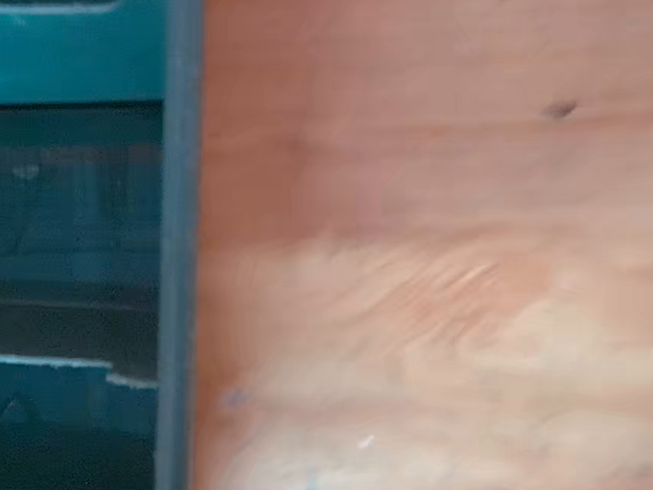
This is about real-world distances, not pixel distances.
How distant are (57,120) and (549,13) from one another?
0.470 feet

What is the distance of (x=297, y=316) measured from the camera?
0.158 m

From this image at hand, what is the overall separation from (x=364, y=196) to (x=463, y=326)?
4.4 centimetres

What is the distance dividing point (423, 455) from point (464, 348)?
0.031 meters

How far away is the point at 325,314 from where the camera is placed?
159mm

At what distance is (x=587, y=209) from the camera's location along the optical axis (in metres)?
0.168

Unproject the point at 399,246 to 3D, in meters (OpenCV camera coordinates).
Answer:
(0.018, 0.000, 0.162)

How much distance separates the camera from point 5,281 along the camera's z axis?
149 millimetres

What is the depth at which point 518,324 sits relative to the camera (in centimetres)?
16.6

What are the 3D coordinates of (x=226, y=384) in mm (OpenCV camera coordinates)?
(-31, 40, 155)

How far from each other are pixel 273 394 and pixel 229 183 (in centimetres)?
6.1

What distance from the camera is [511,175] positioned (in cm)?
16.5

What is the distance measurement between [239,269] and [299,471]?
0.060 metres

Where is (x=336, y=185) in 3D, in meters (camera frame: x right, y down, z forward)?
(0.001, -0.016, 0.159)

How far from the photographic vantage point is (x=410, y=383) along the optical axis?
16.2 centimetres

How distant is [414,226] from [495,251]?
0.073 feet

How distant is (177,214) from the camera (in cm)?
7.3

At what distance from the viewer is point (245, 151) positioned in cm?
15.6
